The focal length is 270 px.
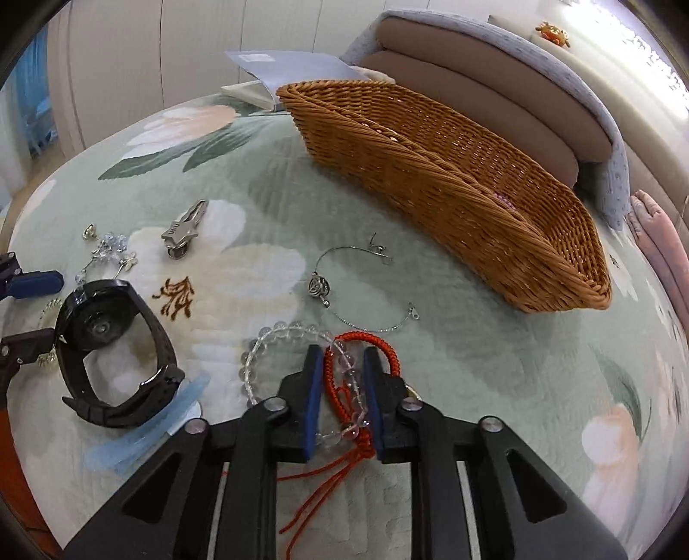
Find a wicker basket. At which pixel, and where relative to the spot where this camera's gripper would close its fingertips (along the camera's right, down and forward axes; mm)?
(452,181), offset (54, -90, -10)

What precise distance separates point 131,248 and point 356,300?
15.1cm

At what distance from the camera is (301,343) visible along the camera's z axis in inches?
4.88

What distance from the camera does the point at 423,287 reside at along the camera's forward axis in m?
0.156

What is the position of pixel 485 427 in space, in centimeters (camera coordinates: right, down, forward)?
(4.2, 4.2, 6.2)

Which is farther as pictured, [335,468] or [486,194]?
[486,194]

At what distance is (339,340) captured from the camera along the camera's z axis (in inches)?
4.95

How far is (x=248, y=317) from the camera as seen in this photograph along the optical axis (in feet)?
0.414

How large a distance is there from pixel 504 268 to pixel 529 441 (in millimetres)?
109

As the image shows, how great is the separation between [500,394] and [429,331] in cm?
5.9

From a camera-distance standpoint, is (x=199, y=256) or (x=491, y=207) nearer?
(x=491, y=207)

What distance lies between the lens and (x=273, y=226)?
6.42 inches

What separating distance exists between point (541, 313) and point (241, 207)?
9.44 inches

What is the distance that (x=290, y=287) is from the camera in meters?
0.140

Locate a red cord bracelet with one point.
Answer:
(379, 344)

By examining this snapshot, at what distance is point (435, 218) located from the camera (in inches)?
6.42

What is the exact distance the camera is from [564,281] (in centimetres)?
10.3

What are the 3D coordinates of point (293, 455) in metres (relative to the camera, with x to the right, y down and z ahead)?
(-0.014, 0.048, 0.064)
